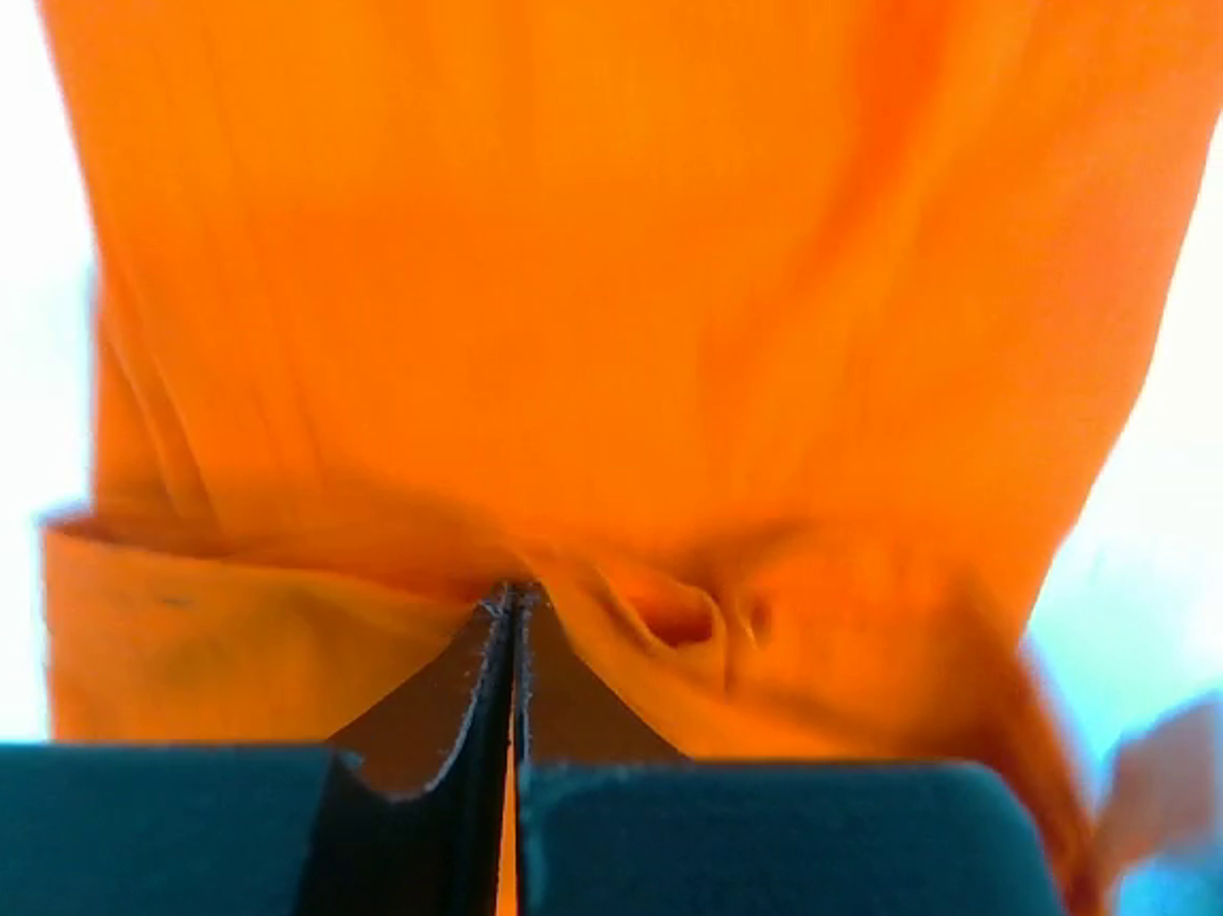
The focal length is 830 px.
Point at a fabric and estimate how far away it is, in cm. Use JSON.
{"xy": [727, 314], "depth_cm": 14.5}
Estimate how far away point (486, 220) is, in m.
0.132
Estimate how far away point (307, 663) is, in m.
0.146
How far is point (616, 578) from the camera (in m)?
0.155
